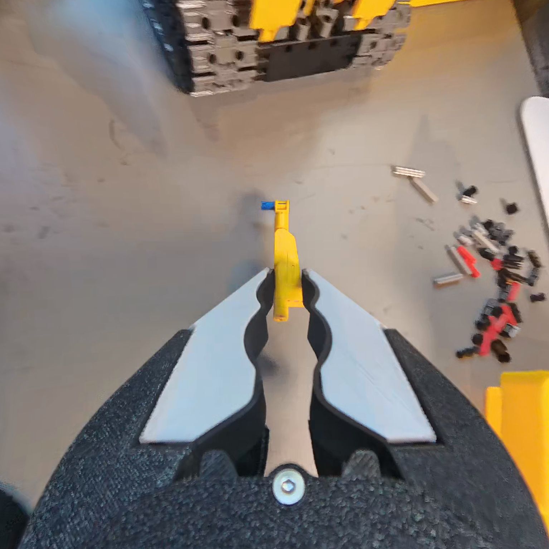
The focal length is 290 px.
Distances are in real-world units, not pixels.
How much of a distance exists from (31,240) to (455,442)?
19.4 centimetres

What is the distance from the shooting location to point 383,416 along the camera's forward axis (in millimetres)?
63

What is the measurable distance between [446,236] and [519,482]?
19.1 cm

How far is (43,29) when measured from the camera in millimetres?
191

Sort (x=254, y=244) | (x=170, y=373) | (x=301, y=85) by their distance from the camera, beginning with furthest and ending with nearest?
(x=301, y=85)
(x=254, y=244)
(x=170, y=373)

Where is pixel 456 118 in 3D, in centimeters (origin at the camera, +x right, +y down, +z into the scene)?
(15.4, -12.8, 24.5)

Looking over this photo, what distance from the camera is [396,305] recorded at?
184 millimetres

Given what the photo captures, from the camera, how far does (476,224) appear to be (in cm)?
21.2

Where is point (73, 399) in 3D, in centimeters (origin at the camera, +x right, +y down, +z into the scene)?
(-9.3, 6.0, 13.6)

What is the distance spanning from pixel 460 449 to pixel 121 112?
0.22m

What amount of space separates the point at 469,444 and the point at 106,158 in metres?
0.21

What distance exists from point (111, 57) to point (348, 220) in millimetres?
176

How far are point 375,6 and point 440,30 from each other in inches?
5.83

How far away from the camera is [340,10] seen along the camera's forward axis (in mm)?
184

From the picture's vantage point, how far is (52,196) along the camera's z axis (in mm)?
163

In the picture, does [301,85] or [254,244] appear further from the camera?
[301,85]

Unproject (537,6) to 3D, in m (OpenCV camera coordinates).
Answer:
(0.281, -0.281, 0.317)

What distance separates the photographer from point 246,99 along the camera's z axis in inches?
8.14

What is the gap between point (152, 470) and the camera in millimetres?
56

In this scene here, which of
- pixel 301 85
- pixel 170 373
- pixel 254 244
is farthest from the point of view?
pixel 301 85

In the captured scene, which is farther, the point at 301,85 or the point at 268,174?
the point at 301,85

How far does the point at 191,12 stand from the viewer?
0.15 meters

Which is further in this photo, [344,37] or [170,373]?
[344,37]
